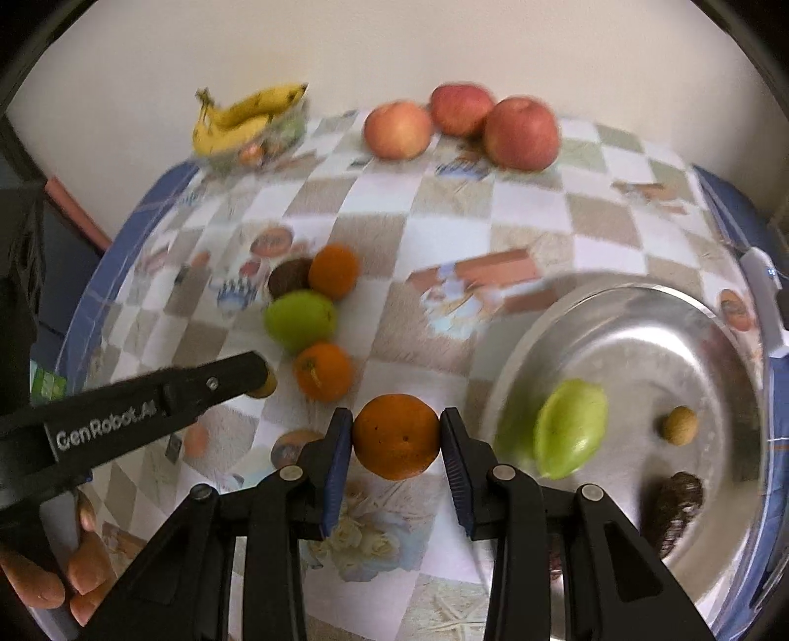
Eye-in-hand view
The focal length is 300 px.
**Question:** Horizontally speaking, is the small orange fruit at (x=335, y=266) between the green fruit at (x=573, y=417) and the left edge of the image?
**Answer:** yes

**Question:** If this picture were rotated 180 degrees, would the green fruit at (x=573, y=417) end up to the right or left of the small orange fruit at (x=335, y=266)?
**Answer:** left

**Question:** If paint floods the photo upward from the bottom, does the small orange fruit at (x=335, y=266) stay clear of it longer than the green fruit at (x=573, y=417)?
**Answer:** yes

